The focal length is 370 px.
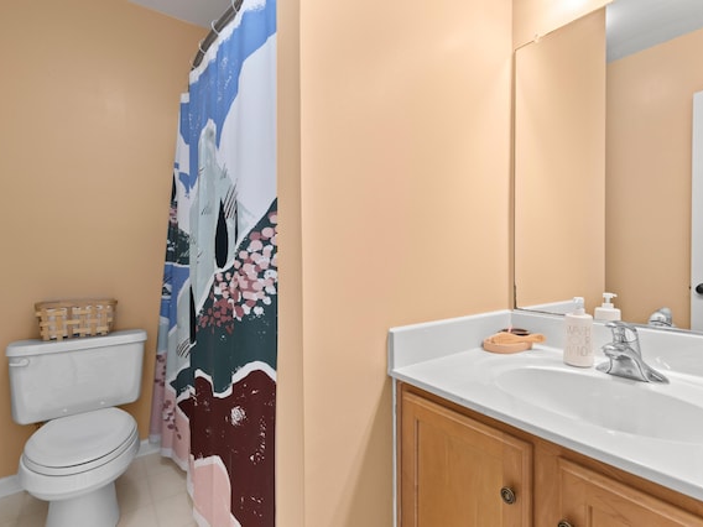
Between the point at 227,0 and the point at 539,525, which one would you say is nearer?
the point at 539,525

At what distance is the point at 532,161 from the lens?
136cm

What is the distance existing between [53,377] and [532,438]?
2.11 metres

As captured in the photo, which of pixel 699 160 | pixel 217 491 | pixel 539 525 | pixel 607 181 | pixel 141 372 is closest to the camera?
pixel 539 525

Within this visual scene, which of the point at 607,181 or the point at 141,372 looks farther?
the point at 141,372

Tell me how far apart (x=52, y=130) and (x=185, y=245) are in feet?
2.90

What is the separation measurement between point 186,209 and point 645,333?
2064 millimetres

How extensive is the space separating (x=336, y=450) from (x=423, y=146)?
3.02 ft

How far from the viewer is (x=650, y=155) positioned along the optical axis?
105 cm

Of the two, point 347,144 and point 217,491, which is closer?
point 347,144

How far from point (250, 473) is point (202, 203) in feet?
3.57

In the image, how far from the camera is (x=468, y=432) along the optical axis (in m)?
0.86

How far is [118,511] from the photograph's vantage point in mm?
1723

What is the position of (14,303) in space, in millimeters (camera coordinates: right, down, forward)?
(-1684, 201, 1930)

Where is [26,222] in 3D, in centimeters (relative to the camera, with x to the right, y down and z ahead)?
(-165, -21, 196)

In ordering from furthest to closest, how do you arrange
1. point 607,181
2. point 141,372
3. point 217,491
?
point 141,372 > point 217,491 > point 607,181

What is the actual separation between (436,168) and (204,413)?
4.46 feet

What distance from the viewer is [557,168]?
131 cm

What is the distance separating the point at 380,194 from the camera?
1070 millimetres

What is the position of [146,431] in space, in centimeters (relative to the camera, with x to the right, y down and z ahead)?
(-122, 100, 228)

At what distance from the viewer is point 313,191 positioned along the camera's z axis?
3.17 ft

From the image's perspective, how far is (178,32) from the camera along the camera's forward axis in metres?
2.31

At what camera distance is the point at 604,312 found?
1.12 metres
